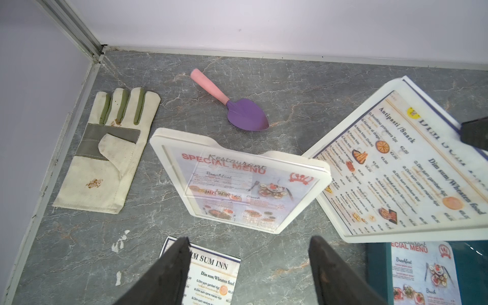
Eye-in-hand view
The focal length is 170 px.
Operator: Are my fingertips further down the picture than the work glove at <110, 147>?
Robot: Yes.
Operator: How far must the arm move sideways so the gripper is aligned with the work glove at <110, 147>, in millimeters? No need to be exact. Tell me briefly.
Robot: 285 mm to the left, roughly.
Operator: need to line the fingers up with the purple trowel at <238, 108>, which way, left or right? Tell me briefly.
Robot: I'd say left.
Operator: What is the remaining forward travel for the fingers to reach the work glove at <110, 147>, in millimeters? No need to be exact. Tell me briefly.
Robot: Estimated 262 mm.
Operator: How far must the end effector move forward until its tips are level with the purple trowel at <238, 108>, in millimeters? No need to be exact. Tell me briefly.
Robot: The purple trowel at <238, 108> is 337 mm ahead.
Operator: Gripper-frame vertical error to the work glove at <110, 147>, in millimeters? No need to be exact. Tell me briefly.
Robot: The gripper should go 70 mm down.
